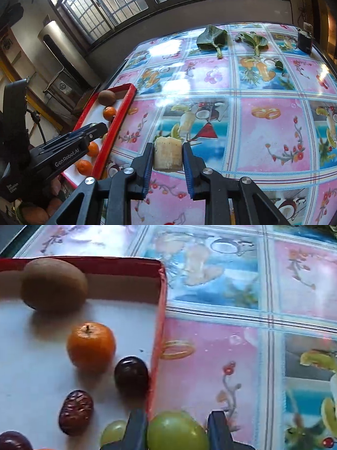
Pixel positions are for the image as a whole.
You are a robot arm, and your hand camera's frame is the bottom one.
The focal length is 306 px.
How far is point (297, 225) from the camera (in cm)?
37.2
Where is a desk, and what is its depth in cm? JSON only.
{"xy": [330, 303], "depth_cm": 27.6}
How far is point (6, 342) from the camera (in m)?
0.24
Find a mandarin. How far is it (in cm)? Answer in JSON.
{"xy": [91, 345], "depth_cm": 20.3}
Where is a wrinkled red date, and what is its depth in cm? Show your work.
Location: (76, 413)
Edges: (61, 407), (91, 419)
Size in pixels = sqrt((91 - 61)**2 + (419 - 407)**2) = 32 px
True size ~ 2.1 cm
Depth = focal length * true size / size in pixels = 306 * 2.1 / 32 = 20.1 cm
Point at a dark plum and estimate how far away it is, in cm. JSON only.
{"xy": [132, 377], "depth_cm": 19.9}
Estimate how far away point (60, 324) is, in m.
0.25
